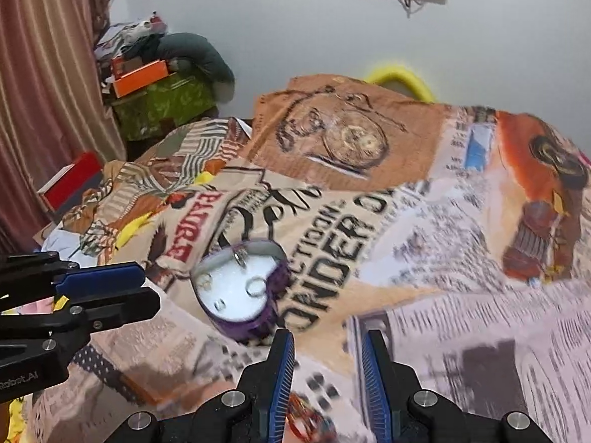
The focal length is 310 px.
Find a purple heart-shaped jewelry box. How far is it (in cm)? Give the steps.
Pixel: (239, 282)
Edge pixels: (202, 307), (289, 277)
Apparent span = √((289 − 202)² + (307 − 277)²) = 92 px
Actual span ≈ 9.2 cm
Depth = focal length × actual span / apparent span = 310 × 9.2 / 92 = 31.0 cm
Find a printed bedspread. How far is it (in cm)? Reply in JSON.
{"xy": [460, 232], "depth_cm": 32.8}
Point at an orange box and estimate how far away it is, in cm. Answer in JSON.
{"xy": [153, 71], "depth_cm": 111.1}
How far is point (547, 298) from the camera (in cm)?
26.0
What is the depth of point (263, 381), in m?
0.09
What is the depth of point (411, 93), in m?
1.18
